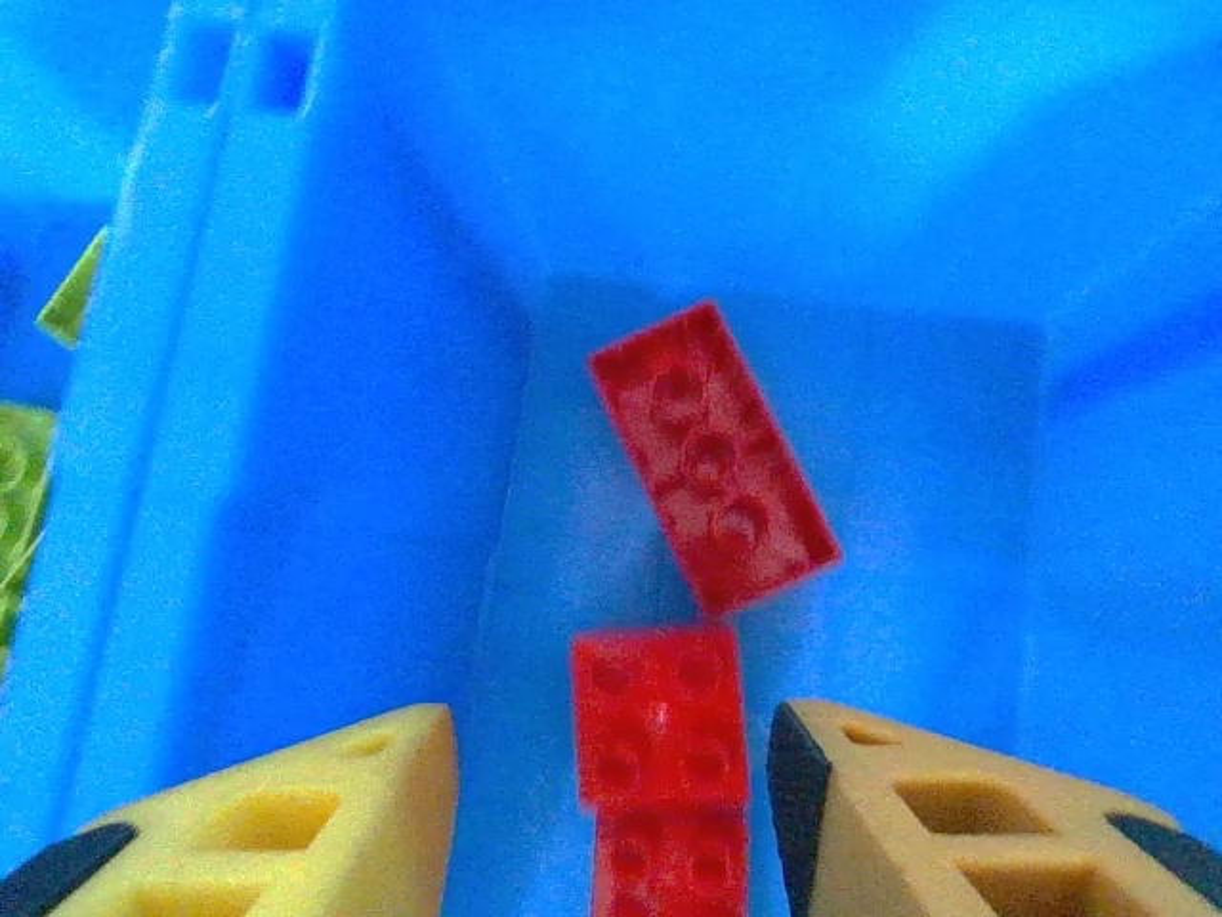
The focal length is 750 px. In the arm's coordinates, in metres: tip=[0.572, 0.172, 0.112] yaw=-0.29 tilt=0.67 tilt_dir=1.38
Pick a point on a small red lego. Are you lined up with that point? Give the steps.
Small red lego: at (659, 719)
Spot straight below the gripper: (634, 701)
Gap right in the picture ≈ 0.005 m
Gap up in the picture ≈ -0.003 m
Picture right, in the arm's axes = (cos(yaw), sin(yaw)) = (cos(-0.29), sin(-0.29)) = (0.958, -0.286)
Picture up, in the arm's axes = (-sin(yaw), cos(yaw)) = (0.286, 0.958)
Move = gap right * picture right + gap up * picture up = 0.005 * (0.958, -0.286) + (-0.003) * (0.286, 0.958) = (0.004, -0.004) m
New position = tip + move = (0.572, 0.172) + (0.004, -0.004) = (0.576, 0.168) m
Distance to move = sqrt(0.004^2 + (-0.004)^2) = 0.006 m
Lined up (within 0.02 m)? 0.006 < 0.02, so yes
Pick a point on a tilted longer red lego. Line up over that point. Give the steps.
Tilted longer red lego: at (713, 457)
Spot straight below the gripper: (634, 701)
Gap right in the picture ≈ 0.017 m
Gap up in the picture ≈ 0.050 m
Picture right, in the arm's axes = (cos(yaw), sin(yaw)) = (cos(-0.29), sin(-0.29)) = (0.958, -0.286)
Picture up, in the arm's axes = (-sin(yaw), cos(yaw)) = (0.286, 0.958)
Move = gap right * picture right + gap up * picture up = 0.017 * (0.958, -0.286) + 0.050 * (0.286, 0.958) = (0.031, 0.043) m
New position = tip + move = (0.572, 0.172) + (0.031, 0.043) = (0.603, 0.215) m
Distance to move = sqrt(0.031^2 + 0.043^2) = 0.053 m
Already lined up (within 0.02 m)? 0.053 >= 0.02, so no
